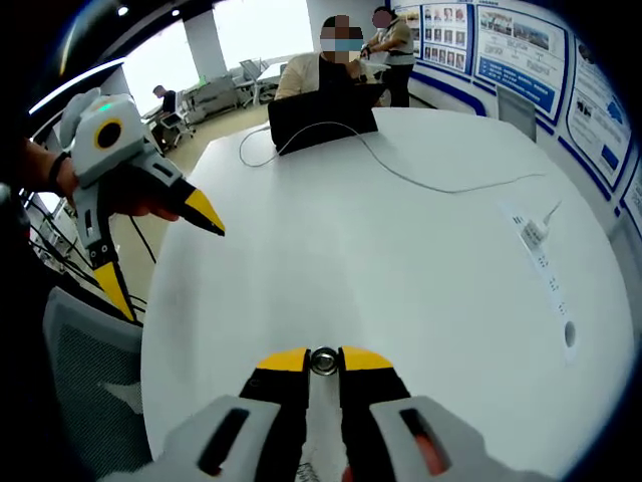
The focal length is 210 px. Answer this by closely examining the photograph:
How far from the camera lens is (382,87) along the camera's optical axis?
314mm

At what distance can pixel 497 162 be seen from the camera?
0.332m

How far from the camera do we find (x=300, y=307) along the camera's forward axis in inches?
8.16

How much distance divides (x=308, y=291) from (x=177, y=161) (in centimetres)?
318.8

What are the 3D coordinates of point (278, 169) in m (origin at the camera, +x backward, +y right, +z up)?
(-0.355, -0.084, 0.143)

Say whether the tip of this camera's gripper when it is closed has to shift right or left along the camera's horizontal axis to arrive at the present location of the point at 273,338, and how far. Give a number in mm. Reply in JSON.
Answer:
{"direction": "left", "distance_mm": 55}

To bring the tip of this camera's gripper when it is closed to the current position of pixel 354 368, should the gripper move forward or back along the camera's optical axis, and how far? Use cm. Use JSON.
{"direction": "back", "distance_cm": 4.6}

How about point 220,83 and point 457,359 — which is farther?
point 220,83

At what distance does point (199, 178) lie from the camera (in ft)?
1.262

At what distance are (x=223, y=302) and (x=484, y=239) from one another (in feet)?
1.117

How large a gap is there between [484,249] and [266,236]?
0.288 metres

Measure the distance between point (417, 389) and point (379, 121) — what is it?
0.542 metres

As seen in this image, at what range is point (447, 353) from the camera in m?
0.161

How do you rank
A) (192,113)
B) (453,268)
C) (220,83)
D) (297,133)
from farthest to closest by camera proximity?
(192,113) > (220,83) > (297,133) > (453,268)

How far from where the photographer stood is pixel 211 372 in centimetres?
17.0

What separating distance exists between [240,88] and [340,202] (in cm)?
427.5

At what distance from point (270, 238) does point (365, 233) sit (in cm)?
11.9

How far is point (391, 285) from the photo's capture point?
21.0 cm

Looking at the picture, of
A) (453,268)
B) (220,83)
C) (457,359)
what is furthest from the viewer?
(220,83)

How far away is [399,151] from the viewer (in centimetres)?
35.5

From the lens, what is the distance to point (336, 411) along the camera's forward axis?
0.145 m

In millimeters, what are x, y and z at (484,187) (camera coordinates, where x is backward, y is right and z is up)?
(-285, 282, 109)

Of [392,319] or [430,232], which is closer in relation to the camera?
[392,319]

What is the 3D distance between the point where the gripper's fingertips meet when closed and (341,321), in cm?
7.1

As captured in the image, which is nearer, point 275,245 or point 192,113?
point 275,245

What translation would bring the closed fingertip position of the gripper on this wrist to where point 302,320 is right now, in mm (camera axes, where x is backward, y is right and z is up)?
(-73, -26, -9)

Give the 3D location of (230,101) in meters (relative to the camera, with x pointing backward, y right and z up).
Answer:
(-3.097, -1.858, 2.873)
